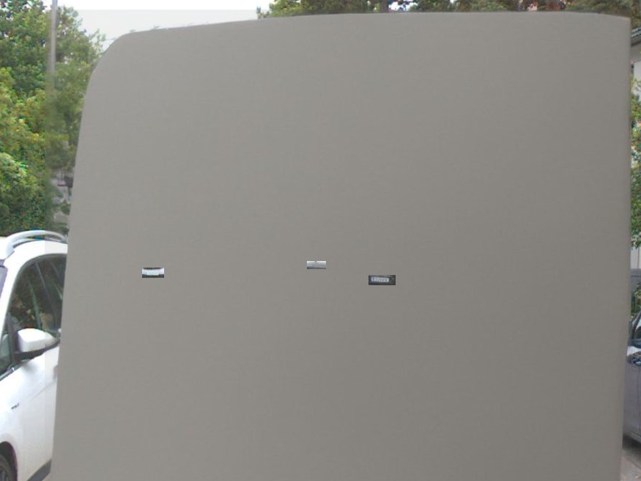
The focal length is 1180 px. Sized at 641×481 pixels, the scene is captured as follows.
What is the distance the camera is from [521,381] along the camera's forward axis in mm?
15596

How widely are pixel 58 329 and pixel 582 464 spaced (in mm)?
4476

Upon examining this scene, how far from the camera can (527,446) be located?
1012cm

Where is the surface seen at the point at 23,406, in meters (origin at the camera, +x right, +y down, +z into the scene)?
(-1.54, 0.82, 6.23)

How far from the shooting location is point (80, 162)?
3310cm

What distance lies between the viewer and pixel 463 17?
3241cm

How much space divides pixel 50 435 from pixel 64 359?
560 millimetres

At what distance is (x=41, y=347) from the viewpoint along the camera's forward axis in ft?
21.5

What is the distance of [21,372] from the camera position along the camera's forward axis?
6353mm

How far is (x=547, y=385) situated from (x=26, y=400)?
9953mm

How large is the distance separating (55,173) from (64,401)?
26095 millimetres

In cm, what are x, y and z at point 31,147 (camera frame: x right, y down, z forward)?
(-753, -231, 3151)

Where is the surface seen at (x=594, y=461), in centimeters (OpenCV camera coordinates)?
(225, 173, 954)

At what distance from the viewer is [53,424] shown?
6883 millimetres

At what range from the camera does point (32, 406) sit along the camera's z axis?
6432 millimetres

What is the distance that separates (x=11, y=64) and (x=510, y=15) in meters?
41.3

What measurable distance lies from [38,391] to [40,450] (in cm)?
31

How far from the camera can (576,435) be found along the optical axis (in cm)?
1091
